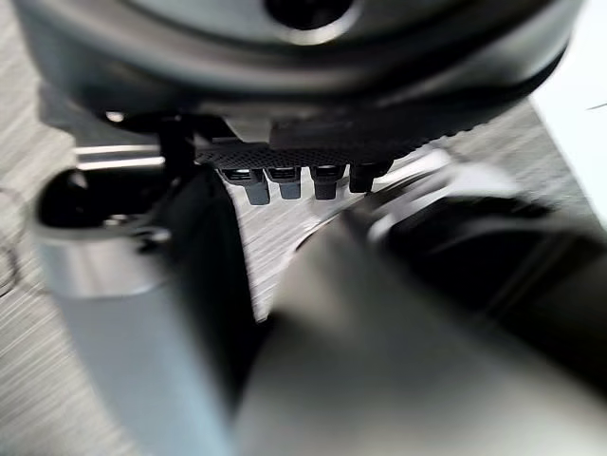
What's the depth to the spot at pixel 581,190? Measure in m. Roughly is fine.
About 0.61 metres.

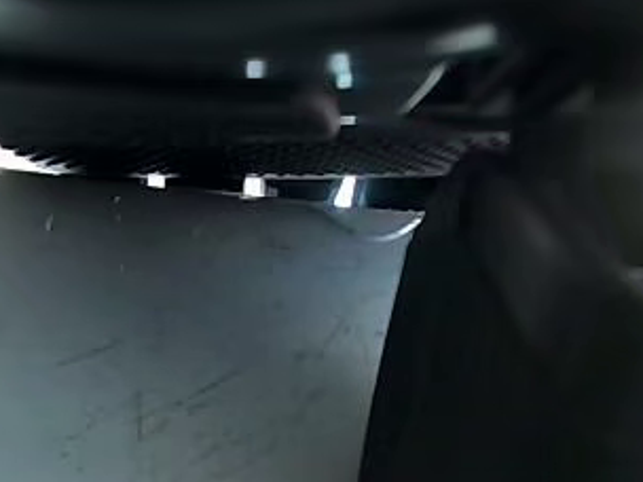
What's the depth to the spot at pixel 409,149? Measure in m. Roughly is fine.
About 0.07 metres.

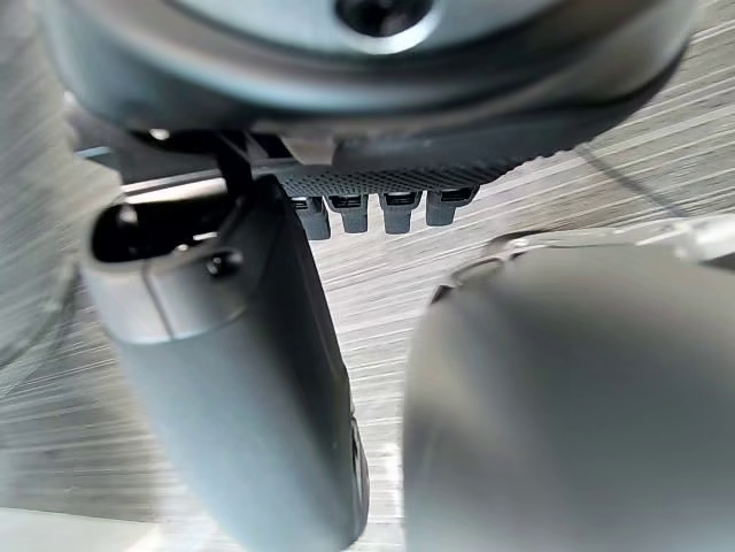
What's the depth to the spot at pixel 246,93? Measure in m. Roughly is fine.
About 0.05 metres.

